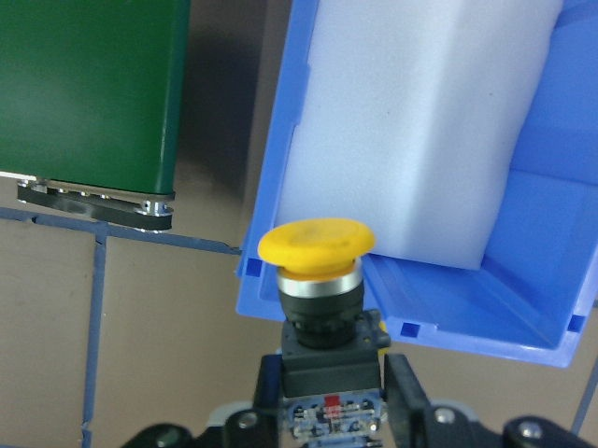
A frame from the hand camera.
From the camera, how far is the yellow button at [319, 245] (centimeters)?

15 centimeters

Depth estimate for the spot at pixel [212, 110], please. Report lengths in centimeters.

35 centimeters

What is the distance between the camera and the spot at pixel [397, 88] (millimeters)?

324 millimeters

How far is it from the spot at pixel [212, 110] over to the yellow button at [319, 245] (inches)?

10 inches

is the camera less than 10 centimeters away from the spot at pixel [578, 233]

No

